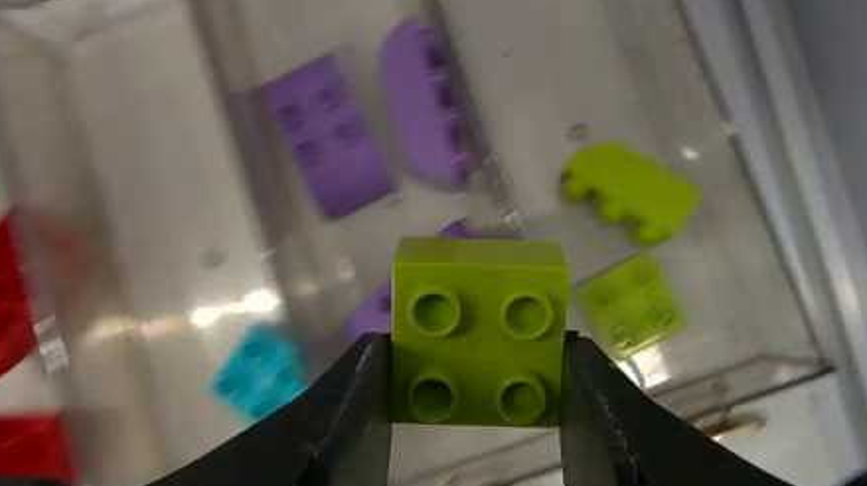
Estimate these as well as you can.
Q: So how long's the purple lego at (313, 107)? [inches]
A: 2.3 inches
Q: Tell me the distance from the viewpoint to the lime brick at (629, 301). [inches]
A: 11.2 inches
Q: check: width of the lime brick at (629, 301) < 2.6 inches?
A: yes
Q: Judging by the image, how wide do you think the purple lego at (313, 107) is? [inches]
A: 1.2 inches
